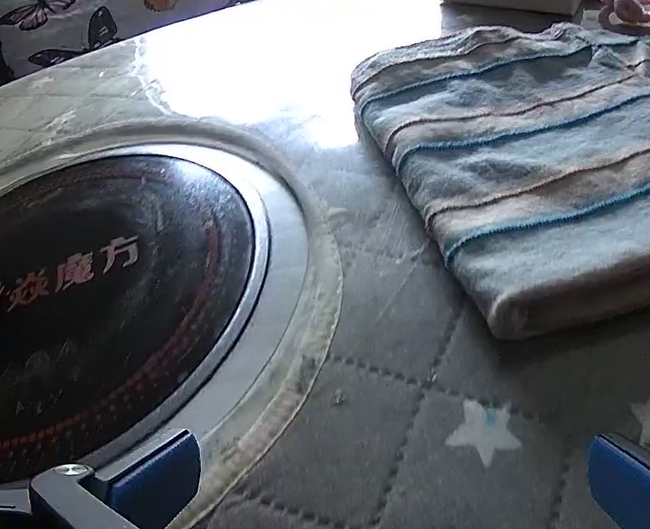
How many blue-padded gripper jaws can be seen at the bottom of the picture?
Two
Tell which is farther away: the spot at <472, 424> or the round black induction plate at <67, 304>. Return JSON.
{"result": "round black induction plate"}
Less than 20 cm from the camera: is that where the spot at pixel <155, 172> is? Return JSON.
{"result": false}
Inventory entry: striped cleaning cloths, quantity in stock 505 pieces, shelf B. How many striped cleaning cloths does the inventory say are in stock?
The inventory lists 505 pieces in stock.
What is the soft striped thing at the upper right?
A folded cloth
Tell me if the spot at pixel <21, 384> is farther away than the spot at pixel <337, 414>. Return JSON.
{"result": true}
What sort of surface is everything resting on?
A grey tabletop covering with a quilted, starry pattern
